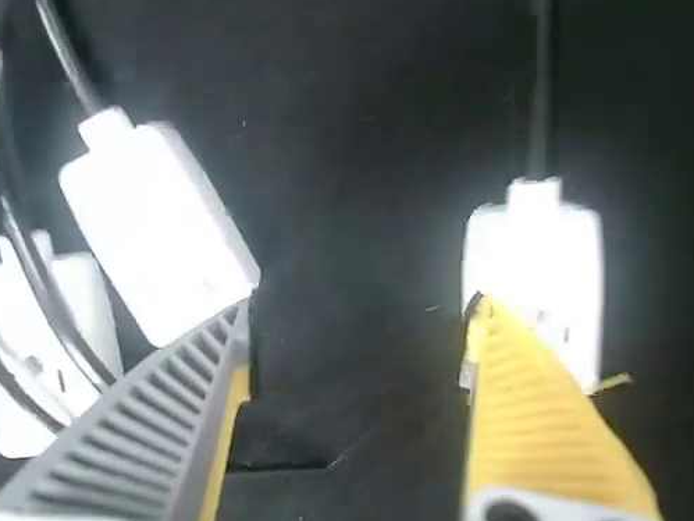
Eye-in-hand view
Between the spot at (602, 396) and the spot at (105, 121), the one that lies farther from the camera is the spot at (602, 396).
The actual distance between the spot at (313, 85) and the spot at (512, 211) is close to six centimetres.
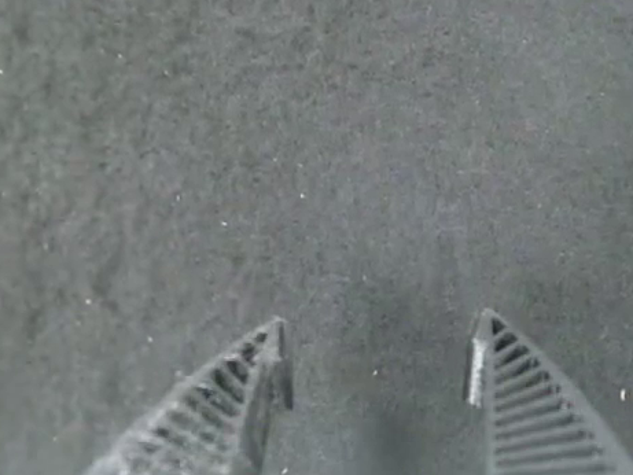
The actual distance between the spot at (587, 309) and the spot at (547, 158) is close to four centimetres.
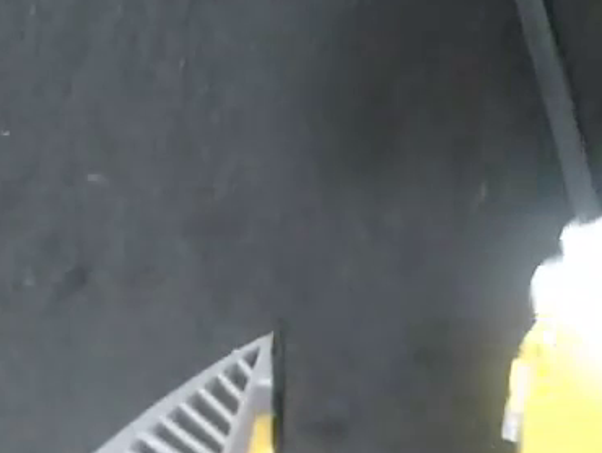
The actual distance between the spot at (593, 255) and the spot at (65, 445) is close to thirteen centimetres.
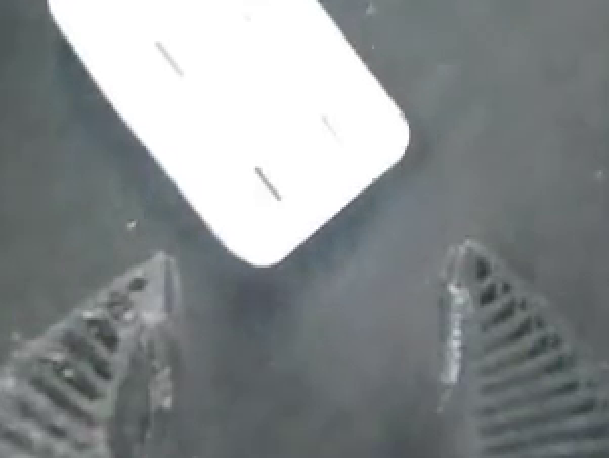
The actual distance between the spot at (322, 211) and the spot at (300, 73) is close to two centimetres.
